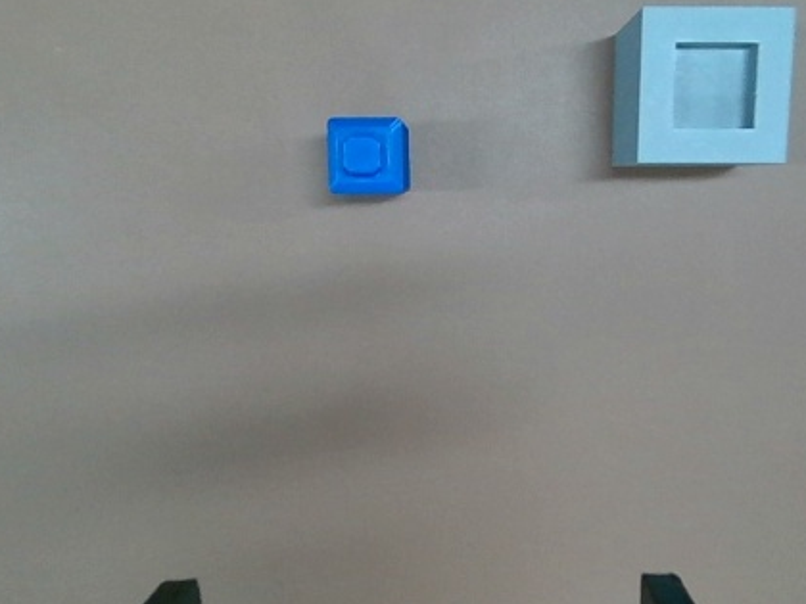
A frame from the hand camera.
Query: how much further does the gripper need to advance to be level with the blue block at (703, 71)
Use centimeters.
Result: 30.9 centimeters
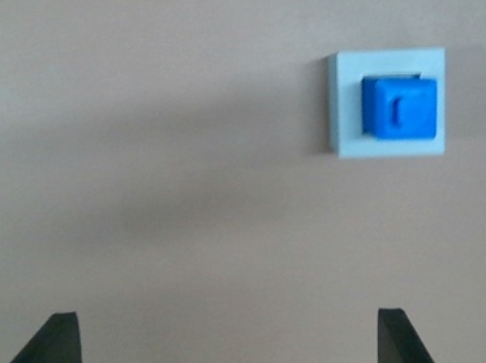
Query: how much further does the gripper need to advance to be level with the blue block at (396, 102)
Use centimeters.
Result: 23.2 centimeters
